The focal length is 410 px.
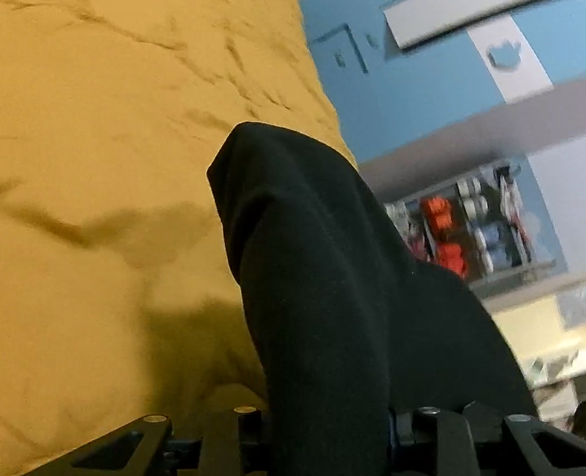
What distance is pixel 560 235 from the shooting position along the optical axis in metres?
1.679

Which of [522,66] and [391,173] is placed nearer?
[522,66]

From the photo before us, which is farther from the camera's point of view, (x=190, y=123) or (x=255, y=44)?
(x=255, y=44)

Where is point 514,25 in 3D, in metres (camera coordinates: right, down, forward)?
(0.870, -0.916, 1.382)

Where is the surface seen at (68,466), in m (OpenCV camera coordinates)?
(-0.049, 0.045, 0.068)

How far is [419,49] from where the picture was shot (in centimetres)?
162.7

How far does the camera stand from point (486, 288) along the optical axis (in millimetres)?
1669

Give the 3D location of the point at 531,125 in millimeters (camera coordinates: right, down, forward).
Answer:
(1012, -521, 1552)

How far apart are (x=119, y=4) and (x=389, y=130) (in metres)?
1.429

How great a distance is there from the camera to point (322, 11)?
2049mm

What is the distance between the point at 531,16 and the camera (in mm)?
1343

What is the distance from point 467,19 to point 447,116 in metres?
0.474

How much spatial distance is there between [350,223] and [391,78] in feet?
5.614

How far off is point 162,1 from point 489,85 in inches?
54.86

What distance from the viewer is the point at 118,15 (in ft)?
1.151

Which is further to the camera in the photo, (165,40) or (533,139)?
(533,139)

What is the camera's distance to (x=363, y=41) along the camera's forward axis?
5.985 feet

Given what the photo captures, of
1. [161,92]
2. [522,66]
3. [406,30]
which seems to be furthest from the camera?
[406,30]

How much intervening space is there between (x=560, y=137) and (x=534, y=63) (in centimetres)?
51.5

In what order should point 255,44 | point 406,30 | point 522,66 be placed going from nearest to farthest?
point 255,44, point 522,66, point 406,30

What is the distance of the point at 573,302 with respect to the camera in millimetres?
3338

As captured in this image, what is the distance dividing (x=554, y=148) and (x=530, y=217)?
1.278 ft

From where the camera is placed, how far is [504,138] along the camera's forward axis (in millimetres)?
1643
